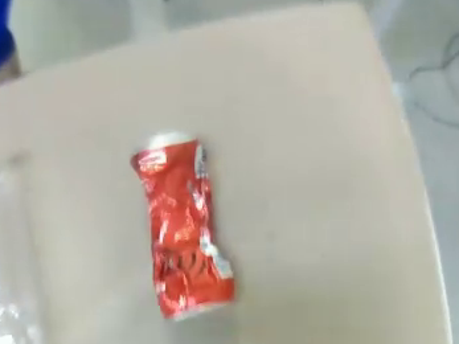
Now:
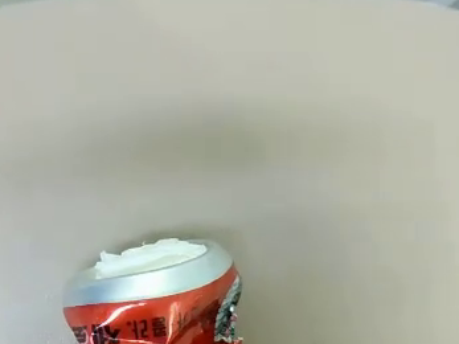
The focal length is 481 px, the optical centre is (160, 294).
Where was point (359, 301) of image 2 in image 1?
[281, 168]
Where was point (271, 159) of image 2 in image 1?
[225, 107]
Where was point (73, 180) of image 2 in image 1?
[135, 129]
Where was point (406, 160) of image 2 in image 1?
[300, 95]
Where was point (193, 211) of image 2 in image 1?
[190, 135]
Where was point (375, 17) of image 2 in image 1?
[275, 27]
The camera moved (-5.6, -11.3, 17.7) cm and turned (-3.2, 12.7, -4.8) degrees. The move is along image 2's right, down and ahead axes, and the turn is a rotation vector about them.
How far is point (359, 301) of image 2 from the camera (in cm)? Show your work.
Match in image 1: (281, 168)
Lens distortion: too large to triangulate
Estimated depth ~ 17.8 cm
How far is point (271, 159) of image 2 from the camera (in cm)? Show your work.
Match in image 1: (225, 107)
Lens distortion: too large to triangulate
Estimated depth ~ 17.0 cm
